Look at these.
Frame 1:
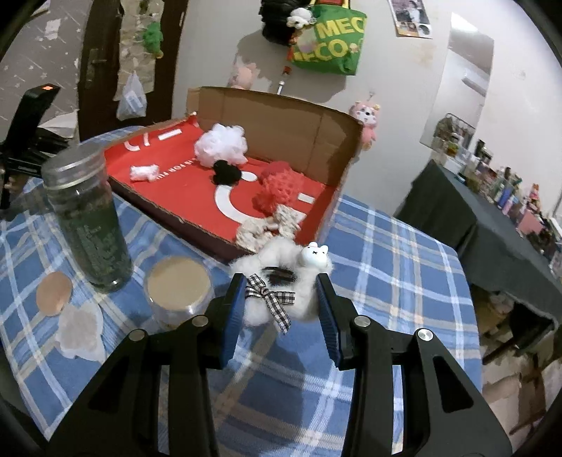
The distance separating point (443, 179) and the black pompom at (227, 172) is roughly 89.6cm.
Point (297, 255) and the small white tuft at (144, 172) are 28.9cm apart.
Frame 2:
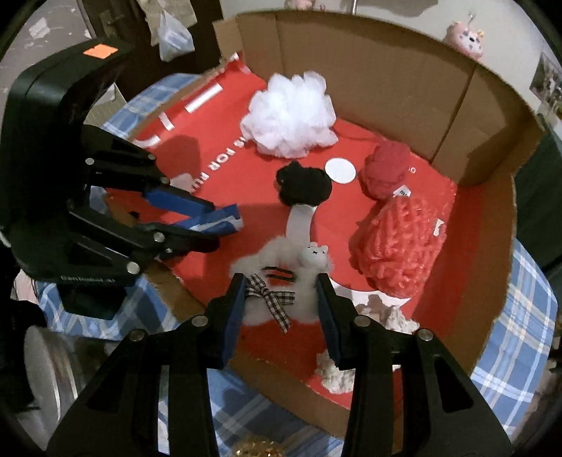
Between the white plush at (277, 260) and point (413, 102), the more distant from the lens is point (413, 102).
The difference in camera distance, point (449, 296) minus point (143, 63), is -65.3cm.
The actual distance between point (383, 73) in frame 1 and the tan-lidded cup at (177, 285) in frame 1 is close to 124.2cm.
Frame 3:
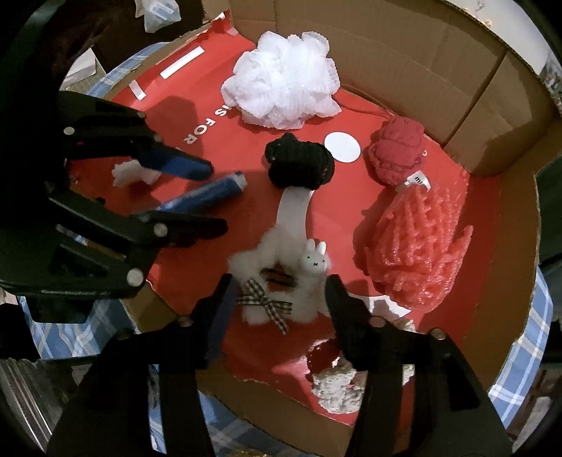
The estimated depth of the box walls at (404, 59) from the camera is 12.1cm.
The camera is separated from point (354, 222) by 14.7cm.
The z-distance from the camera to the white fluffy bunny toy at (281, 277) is 12.6cm.
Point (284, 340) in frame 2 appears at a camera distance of 14.5cm.
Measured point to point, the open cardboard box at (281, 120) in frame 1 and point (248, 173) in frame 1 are 11.8cm apart.
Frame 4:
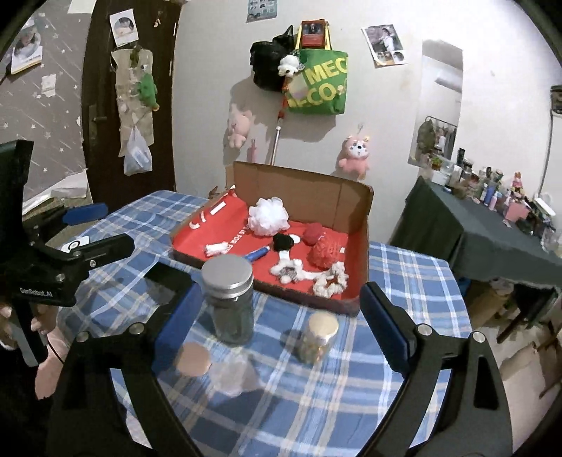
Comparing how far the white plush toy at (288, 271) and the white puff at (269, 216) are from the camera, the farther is the white puff.
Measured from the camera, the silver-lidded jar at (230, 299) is 21.3cm away.
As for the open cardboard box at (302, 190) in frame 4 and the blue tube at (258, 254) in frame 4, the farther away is the open cardboard box.
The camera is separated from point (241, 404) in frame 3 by 8.3cm.
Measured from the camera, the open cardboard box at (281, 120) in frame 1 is 37.1cm away.
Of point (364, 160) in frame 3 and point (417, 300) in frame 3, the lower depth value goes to point (417, 300) in frame 3.
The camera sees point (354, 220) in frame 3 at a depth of 14.8cm.
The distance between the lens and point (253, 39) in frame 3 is 19.3cm.
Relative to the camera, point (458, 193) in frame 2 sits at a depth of 18.1cm.
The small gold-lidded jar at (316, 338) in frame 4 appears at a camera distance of 21.5cm.
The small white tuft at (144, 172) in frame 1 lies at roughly 28.5cm from the camera.
